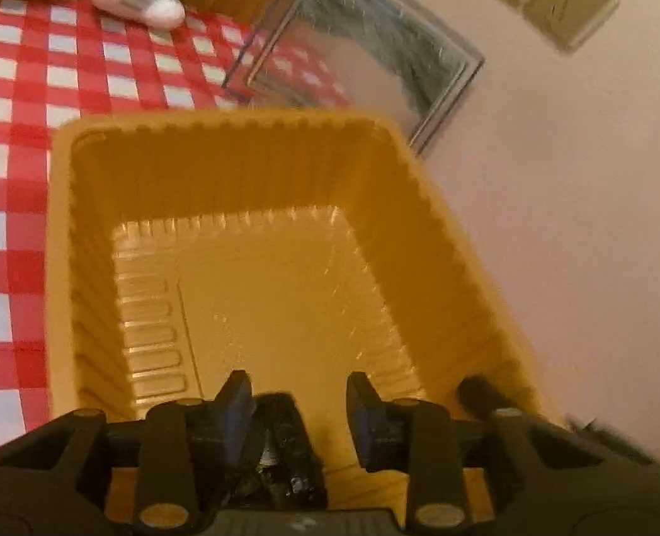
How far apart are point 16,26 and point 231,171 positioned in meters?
0.261

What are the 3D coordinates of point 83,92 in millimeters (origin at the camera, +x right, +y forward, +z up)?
(-187, 306, 135)

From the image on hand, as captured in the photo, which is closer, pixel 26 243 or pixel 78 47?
pixel 26 243

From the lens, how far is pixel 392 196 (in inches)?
11.00

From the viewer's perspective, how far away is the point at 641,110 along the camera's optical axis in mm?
339

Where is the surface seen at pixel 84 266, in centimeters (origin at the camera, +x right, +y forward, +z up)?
(-11.0, 19.2, 0.1)

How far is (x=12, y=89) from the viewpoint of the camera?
26.1 cm

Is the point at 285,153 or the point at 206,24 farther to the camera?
the point at 206,24

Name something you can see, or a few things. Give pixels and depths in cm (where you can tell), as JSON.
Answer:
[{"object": "black bracelet", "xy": [284, 461]}, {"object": "yellow ribbed plastic tray", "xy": [63, 221], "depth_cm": 18.0}]

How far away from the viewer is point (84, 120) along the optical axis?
0.708 ft

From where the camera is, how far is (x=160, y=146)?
0.785 feet

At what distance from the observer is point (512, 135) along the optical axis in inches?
17.46

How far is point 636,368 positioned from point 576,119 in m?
0.235

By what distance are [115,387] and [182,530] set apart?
154 millimetres

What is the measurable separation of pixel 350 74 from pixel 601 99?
244mm

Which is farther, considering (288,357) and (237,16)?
(237,16)

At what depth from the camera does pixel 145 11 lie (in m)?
0.386

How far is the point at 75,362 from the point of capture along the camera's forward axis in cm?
15.1
